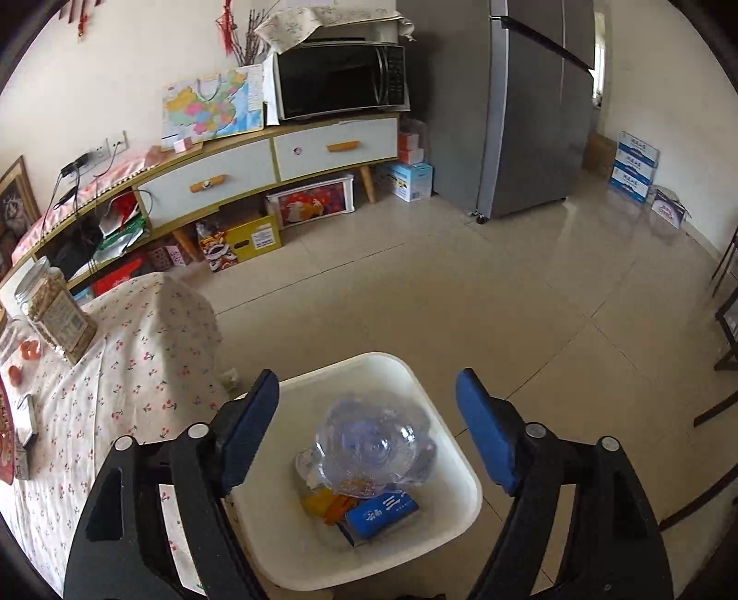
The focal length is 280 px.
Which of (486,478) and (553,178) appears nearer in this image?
(486,478)

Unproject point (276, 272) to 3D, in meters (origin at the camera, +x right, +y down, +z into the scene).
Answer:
(-0.297, -0.095, 0.876)

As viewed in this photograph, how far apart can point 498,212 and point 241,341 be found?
3.310 feet

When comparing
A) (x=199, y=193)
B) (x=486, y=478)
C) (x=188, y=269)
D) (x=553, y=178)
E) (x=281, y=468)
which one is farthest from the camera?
(x=553, y=178)

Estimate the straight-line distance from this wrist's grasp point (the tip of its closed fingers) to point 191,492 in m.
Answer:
0.094

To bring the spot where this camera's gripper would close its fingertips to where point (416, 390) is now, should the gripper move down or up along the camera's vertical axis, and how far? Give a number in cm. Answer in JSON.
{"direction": "down", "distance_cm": 5.8}

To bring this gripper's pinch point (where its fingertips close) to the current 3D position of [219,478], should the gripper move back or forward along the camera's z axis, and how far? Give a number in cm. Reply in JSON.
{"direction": "back", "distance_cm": 7.4}

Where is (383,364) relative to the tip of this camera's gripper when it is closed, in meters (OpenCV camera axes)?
(0.016, 0.035, 0.192)

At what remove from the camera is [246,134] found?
80.8 centimetres

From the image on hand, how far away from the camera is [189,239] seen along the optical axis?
88.0cm

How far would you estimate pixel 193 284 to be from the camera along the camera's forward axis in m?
0.856

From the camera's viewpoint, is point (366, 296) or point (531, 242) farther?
point (531, 242)

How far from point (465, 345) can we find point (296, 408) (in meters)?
0.456

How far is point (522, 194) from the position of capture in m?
1.004

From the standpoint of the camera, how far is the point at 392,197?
4.006ft

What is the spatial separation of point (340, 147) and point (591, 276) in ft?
3.394

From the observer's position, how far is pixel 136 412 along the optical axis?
21.3 cm

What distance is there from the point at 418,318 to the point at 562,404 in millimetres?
423

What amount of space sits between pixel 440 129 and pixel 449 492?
1.178 meters

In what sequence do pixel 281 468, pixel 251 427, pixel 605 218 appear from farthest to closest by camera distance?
pixel 605 218 → pixel 281 468 → pixel 251 427

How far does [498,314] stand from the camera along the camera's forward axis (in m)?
0.716

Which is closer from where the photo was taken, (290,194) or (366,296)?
(366,296)

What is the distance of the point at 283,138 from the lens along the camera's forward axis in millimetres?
802

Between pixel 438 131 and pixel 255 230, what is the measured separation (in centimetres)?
81.7

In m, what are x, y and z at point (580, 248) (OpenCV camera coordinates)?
(0.885, -0.222, 0.935)

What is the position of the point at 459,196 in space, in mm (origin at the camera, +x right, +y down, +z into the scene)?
(373, -435, 1085)

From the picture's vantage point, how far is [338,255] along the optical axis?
36.37 inches
